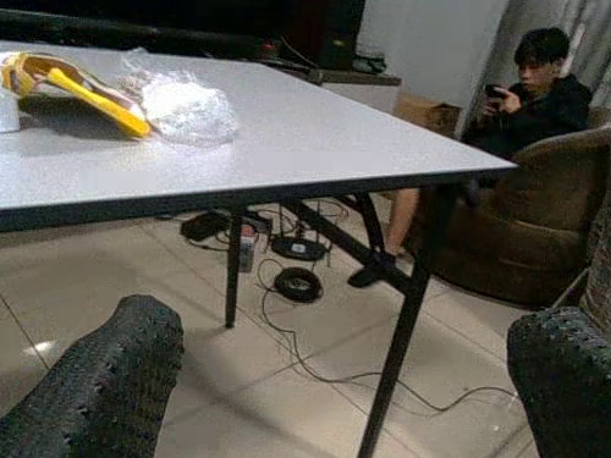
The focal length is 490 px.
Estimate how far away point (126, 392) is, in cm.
7.6
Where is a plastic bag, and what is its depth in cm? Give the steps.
Position in the image: (188, 111)
Edge pixels: (122, 78), (234, 134)
Apparent size = sqrt((234 - 122)^2 + (134 - 78)^2) = 125 px
Actual size: about 14.2 cm
Distance from the camera = focal length * actual size / apparent size = 490 * 14.2 / 125 = 55.7 cm
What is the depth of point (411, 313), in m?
0.845
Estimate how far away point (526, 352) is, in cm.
9.7
